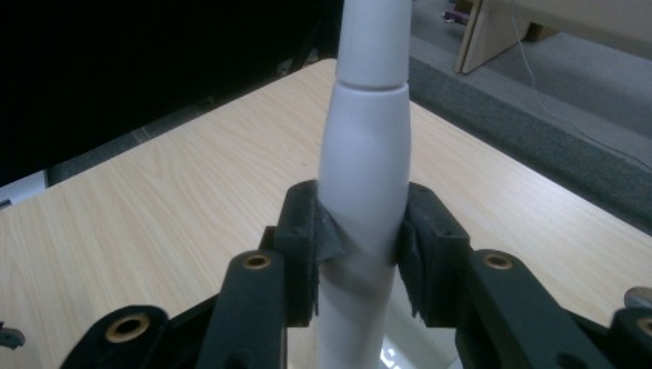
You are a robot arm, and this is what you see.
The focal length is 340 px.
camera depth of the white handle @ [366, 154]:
8.0 centimeters
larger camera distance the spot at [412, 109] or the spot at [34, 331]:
the spot at [412, 109]
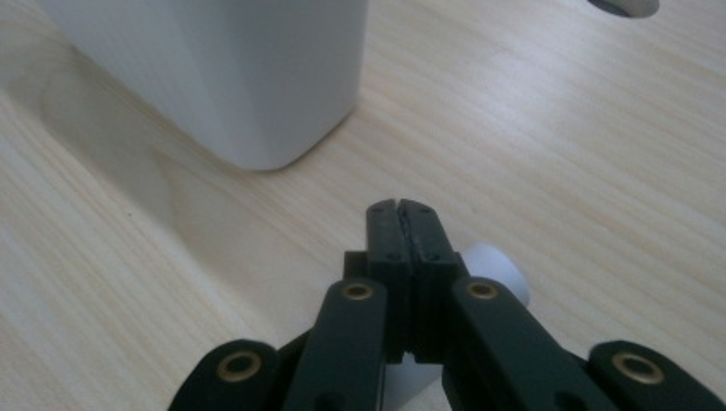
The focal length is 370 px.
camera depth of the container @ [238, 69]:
10.0 centimeters
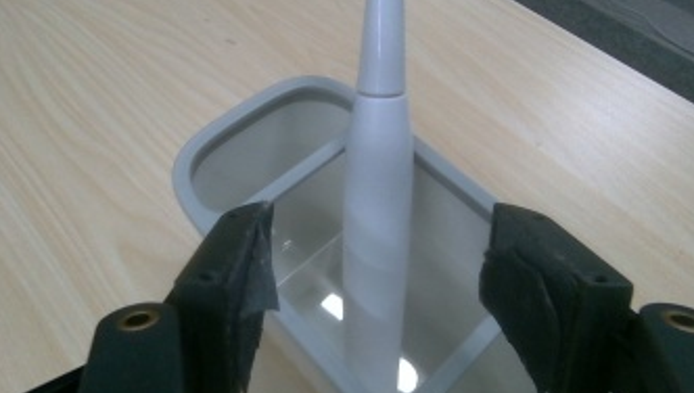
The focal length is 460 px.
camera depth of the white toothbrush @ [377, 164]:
14.5 centimeters
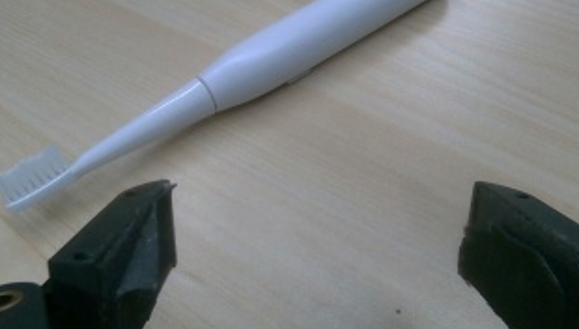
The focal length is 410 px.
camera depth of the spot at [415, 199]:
15.0 centimeters
